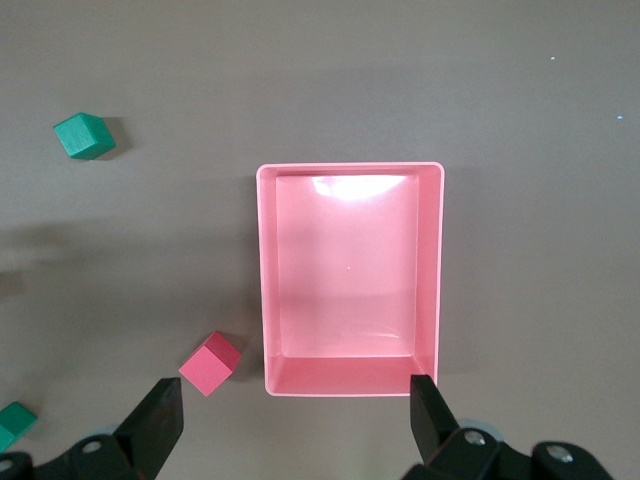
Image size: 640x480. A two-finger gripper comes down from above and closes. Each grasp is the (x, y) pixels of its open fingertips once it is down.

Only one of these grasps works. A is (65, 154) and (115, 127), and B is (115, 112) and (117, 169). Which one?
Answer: A

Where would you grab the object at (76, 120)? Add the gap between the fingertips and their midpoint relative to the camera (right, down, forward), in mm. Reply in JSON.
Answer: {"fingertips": [[89, 165], [91, 108]], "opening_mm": 83, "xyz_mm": [-348, -156, 575]}

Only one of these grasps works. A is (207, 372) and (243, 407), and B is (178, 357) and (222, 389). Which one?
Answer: B

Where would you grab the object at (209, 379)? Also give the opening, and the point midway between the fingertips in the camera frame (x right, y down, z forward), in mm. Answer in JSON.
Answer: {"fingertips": [[190, 343], [232, 379]], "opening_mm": 88, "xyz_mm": [-176, 191, 612]}

